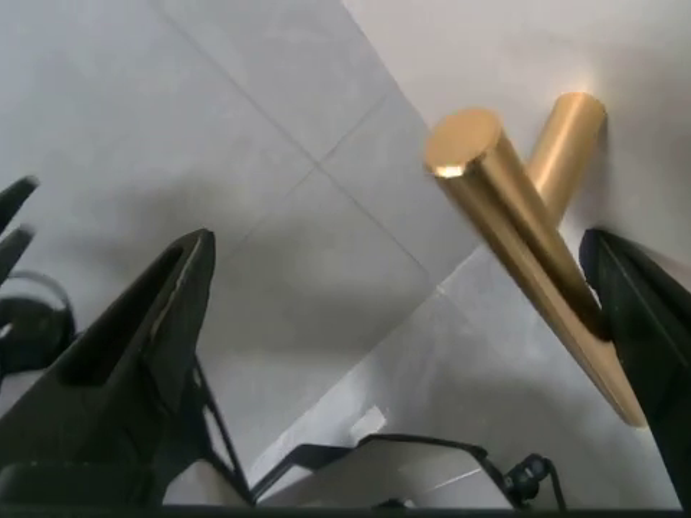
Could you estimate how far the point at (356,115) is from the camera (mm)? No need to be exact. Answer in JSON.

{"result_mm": 631}

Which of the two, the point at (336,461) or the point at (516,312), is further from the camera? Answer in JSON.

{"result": "point at (516,312)"}

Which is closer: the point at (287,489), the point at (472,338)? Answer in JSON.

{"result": "point at (287,489)"}

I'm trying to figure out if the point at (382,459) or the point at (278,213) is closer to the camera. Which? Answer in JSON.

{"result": "point at (382,459)"}

